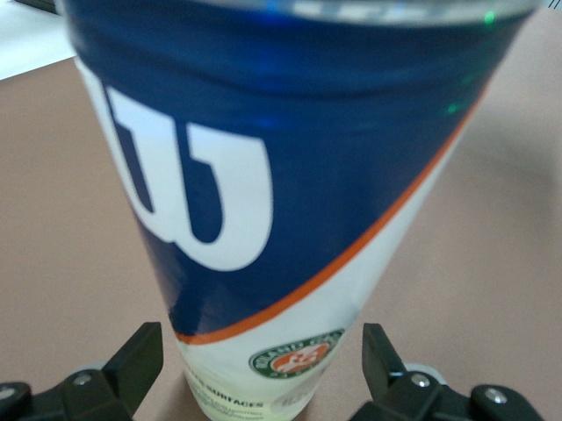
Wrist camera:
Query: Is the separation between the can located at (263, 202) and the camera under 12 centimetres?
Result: yes
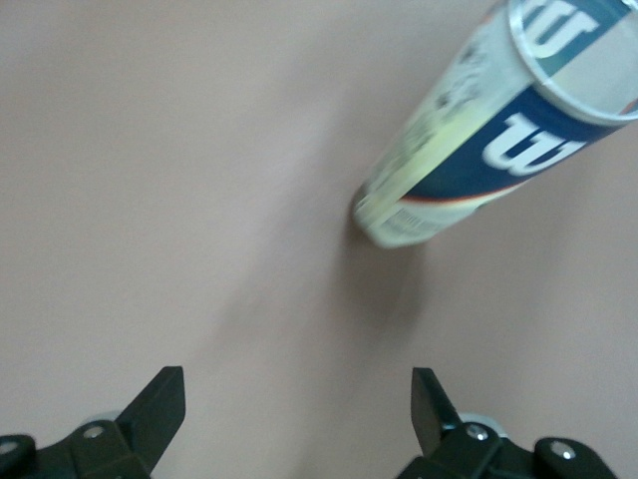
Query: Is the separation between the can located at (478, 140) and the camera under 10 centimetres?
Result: no
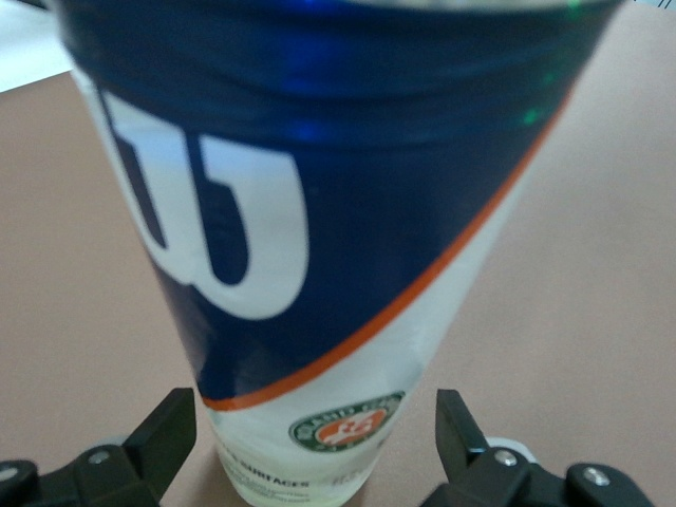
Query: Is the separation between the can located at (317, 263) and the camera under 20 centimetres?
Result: yes
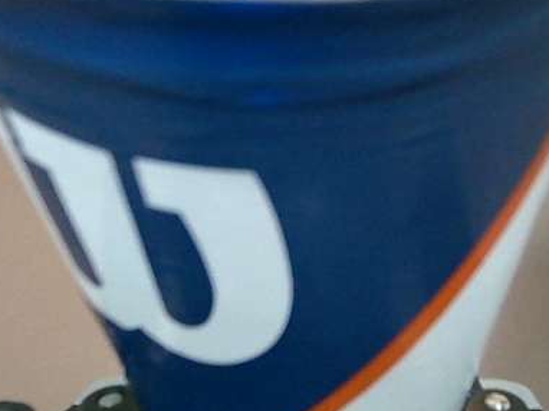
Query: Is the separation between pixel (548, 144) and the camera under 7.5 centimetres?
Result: no
